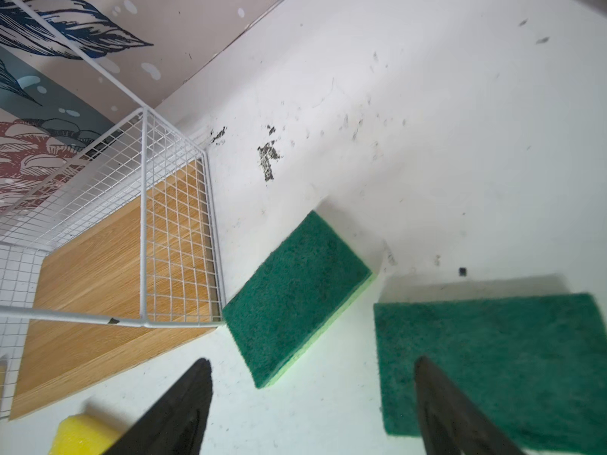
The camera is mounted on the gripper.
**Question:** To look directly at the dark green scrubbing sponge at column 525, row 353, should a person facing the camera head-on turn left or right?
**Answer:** left

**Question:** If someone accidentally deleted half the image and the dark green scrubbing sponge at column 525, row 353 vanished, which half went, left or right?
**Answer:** right

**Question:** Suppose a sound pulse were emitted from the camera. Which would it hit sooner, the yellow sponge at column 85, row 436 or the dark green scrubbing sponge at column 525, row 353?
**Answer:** the dark green scrubbing sponge

